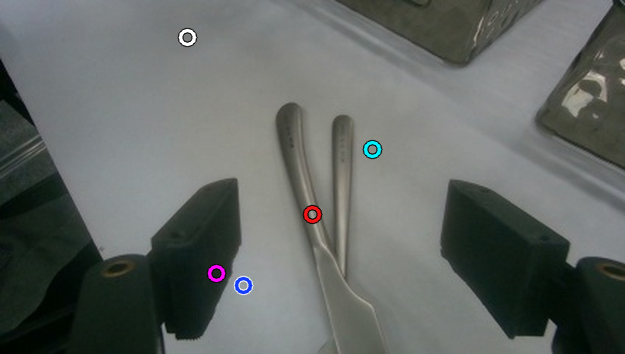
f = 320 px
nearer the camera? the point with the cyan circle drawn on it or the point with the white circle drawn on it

The point with the cyan circle drawn on it.

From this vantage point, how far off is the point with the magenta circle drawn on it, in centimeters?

7.8 cm.

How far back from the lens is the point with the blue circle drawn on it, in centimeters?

16.9 cm.

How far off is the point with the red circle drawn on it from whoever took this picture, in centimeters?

18.1 cm.

